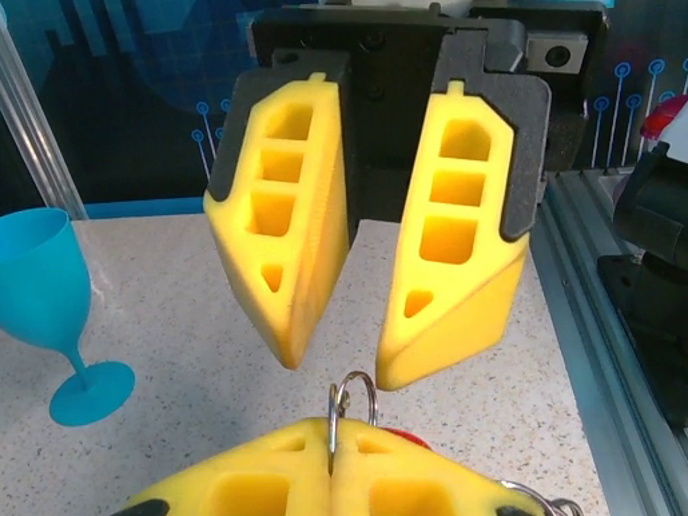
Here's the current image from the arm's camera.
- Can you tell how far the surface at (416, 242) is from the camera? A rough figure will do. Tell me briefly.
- Around 11cm.
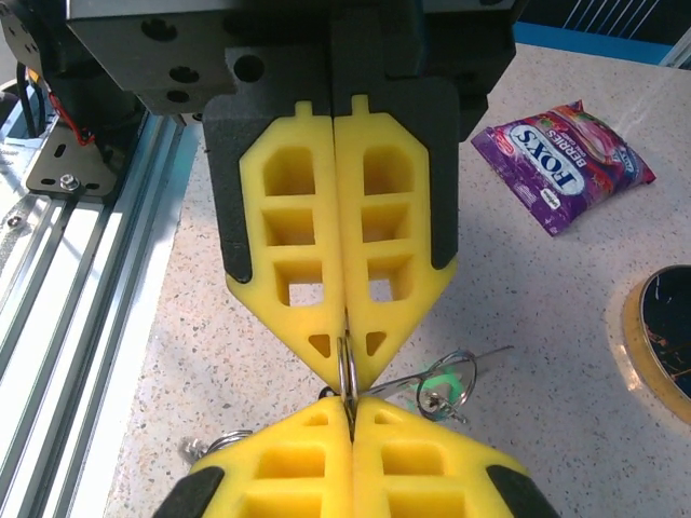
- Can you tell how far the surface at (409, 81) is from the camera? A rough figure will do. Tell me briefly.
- Around 9cm.
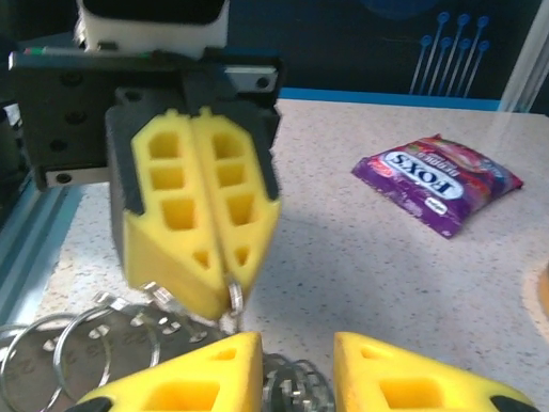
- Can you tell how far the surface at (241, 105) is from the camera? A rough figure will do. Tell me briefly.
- Around 15cm.
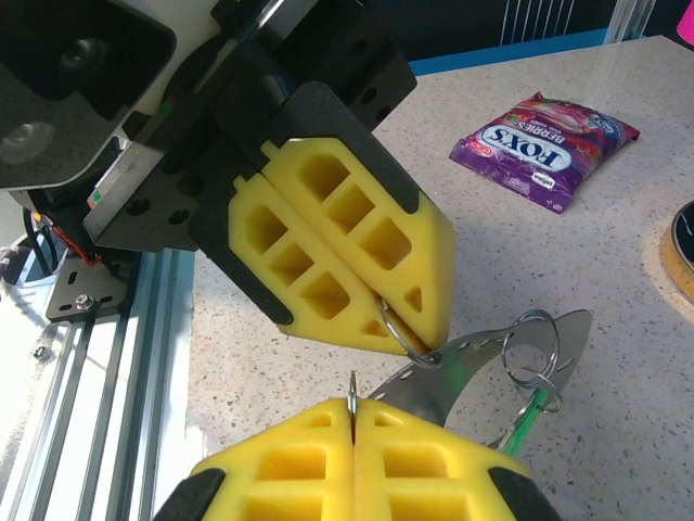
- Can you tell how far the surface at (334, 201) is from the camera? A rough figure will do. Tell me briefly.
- Around 10cm.
